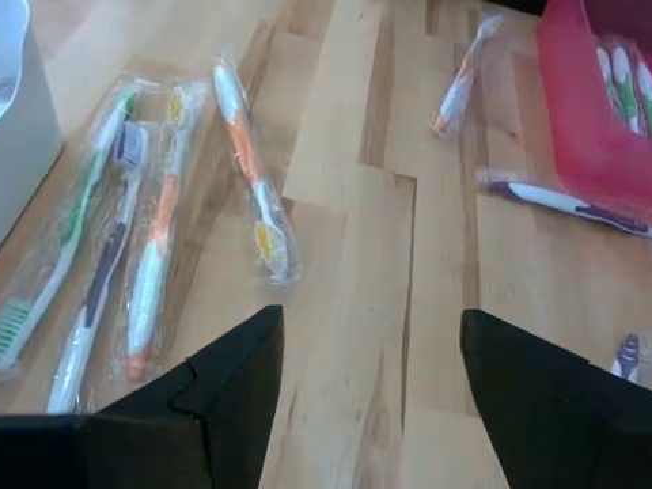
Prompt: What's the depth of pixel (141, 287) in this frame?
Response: The camera is 21.9 cm from pixel (141, 287).

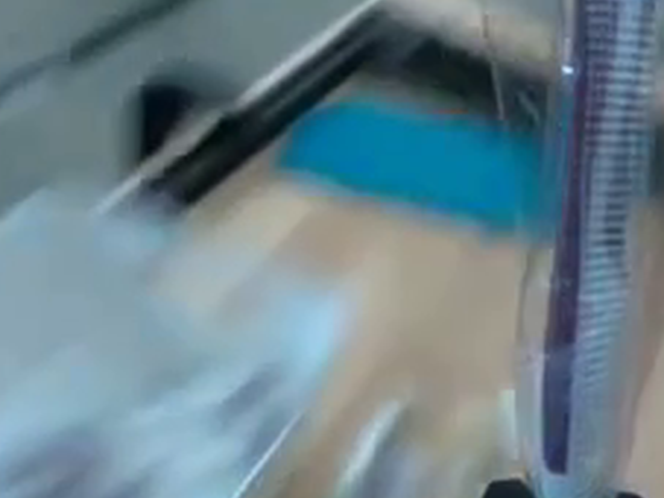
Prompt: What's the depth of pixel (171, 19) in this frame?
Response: The camera is 252.0 cm from pixel (171, 19).

